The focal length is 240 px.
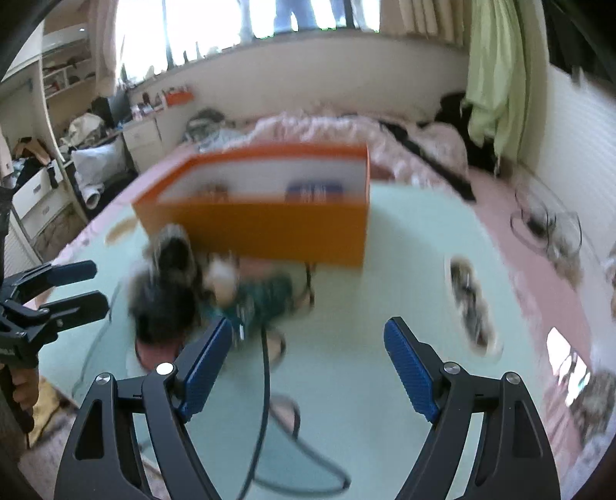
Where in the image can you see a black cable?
(266,365)

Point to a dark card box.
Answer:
[216, 192]

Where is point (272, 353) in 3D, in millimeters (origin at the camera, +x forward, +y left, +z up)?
(145, 22, -61)

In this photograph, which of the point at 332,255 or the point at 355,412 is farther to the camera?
the point at 332,255

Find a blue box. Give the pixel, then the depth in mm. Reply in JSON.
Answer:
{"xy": [314, 190], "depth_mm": 247}

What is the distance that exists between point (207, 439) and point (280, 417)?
4.9 centimetres

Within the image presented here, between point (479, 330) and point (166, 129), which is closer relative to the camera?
point (479, 330)

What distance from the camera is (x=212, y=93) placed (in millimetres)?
1185

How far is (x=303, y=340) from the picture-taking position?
0.151 metres

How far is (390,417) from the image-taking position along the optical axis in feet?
0.350

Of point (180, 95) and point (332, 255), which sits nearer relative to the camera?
point (332, 255)

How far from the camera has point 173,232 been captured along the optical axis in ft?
0.504

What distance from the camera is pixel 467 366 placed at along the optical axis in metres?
0.119

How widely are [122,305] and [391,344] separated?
23.7 cm

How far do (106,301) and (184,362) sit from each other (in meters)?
0.195

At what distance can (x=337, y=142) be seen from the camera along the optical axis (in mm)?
542

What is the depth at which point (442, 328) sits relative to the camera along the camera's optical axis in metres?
0.143

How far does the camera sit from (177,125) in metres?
1.172

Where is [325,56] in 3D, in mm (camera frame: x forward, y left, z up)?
(930, -104, 1096)

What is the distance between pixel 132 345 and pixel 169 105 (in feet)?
5.135
